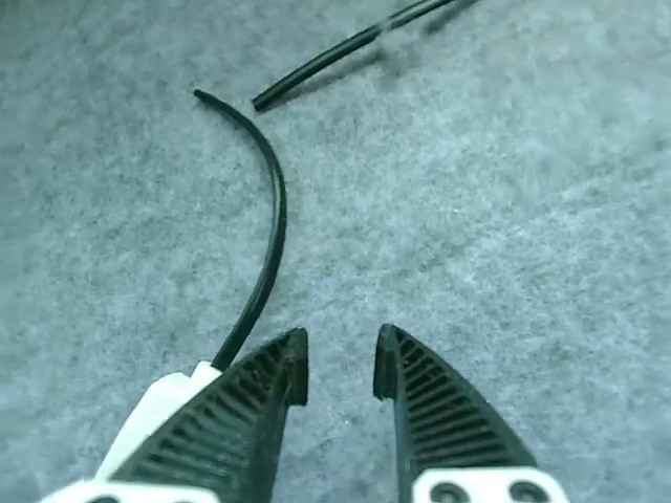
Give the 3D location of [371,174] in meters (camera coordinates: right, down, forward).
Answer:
(0.008, -0.027, 0.164)

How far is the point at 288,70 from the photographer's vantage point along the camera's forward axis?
0.605 feet

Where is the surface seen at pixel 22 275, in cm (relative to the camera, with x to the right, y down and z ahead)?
(-12.8, 0.9, 18.7)

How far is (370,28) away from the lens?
16.7 cm

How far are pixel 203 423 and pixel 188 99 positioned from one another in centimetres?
14.5

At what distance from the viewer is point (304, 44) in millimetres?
186

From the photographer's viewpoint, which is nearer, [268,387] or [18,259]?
[268,387]

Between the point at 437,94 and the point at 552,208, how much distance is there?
5.6 centimetres

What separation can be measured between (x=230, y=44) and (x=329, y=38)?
4.2cm

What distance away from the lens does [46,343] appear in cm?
17.6

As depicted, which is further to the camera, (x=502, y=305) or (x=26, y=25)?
(x=26, y=25)

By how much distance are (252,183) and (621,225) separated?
4.83 inches

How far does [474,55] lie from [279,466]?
153mm

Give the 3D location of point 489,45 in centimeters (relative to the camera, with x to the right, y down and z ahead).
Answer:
(5.0, -7.4, 16.9)

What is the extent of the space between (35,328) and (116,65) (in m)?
0.114

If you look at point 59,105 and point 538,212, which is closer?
point 538,212

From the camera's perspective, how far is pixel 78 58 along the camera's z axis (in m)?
0.211

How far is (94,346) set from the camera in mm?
171

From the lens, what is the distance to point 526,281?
0.144 metres

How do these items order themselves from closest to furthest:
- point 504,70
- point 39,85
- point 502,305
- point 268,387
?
point 268,387 → point 502,305 → point 504,70 → point 39,85

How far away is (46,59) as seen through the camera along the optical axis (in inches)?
8.48

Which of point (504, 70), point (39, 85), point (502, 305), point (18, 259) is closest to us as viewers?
point (502, 305)

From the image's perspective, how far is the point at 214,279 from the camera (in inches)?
6.59
